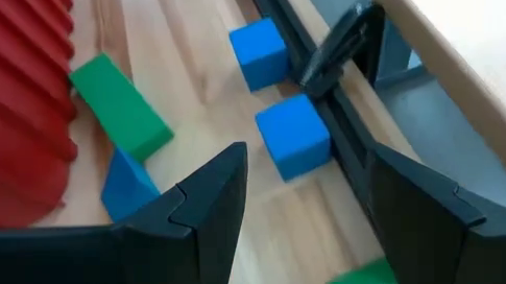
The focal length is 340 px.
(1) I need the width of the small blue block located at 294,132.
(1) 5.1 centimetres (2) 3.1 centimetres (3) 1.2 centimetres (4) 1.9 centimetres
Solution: 2
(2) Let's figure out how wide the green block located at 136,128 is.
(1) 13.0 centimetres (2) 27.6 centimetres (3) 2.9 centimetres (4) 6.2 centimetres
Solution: 3
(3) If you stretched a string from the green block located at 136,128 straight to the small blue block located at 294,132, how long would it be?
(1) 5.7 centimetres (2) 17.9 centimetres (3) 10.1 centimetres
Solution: 3
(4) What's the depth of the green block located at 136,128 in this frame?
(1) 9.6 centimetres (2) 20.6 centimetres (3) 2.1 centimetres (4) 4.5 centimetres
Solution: 2
